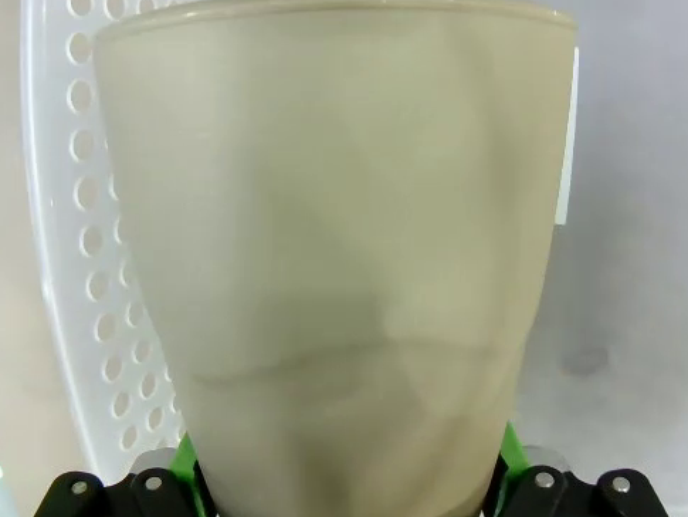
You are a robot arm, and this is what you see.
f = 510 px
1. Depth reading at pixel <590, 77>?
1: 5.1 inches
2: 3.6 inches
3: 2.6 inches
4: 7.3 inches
1
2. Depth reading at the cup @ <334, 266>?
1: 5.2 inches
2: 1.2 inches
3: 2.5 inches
3
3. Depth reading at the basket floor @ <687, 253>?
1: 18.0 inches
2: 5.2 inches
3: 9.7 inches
2
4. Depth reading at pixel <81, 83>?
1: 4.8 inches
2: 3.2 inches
1
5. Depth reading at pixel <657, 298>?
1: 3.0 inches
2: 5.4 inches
2
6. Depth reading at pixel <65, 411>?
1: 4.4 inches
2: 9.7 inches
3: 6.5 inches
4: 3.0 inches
2
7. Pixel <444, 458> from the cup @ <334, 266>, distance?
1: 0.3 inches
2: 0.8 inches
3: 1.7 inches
3
